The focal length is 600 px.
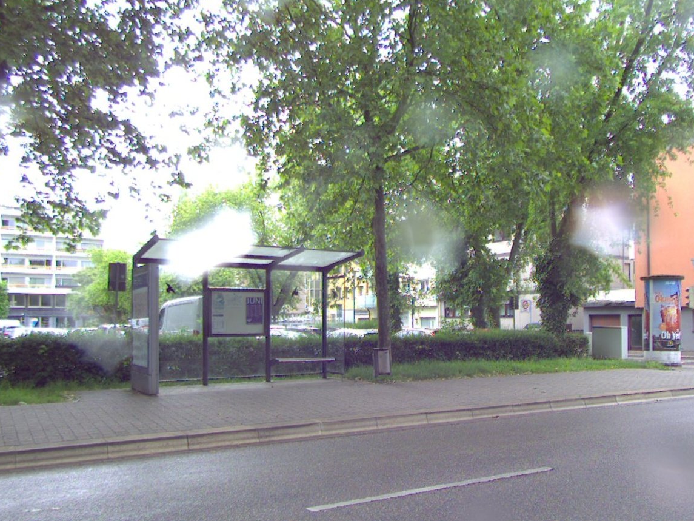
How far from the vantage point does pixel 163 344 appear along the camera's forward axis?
14.0 meters

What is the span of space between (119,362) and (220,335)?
2.94 meters

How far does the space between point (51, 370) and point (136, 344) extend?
1.86 meters

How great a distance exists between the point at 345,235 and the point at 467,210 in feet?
14.0

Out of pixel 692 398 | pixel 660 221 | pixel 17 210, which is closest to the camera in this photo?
pixel 692 398

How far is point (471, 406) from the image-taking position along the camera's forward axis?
10.3 metres

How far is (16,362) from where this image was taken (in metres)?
12.1

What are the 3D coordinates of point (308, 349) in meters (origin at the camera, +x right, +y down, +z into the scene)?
(-1.06, 2.35, 16.23)

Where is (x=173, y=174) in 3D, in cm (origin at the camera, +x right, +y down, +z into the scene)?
(-407, -193, 1396)

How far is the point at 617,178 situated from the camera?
682 inches

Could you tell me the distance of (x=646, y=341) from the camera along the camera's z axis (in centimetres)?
2263

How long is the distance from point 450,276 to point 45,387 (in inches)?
787

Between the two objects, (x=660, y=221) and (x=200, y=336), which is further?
(x=660, y=221)

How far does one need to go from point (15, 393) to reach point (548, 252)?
17024mm

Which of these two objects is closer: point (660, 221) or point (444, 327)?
point (444, 327)

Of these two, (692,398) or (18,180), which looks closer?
(692,398)

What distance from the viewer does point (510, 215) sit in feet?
100

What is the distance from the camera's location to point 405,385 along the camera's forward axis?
11.9 meters

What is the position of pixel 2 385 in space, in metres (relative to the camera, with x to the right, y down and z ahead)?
(-6.48, 2.25, 10.81)

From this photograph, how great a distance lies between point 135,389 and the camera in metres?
10.7

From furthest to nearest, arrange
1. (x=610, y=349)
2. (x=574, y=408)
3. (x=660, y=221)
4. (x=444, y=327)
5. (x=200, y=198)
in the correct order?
1. (x=200, y=198)
2. (x=660, y=221)
3. (x=610, y=349)
4. (x=444, y=327)
5. (x=574, y=408)

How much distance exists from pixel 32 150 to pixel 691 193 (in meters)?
33.4

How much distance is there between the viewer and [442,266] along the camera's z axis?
26.8m
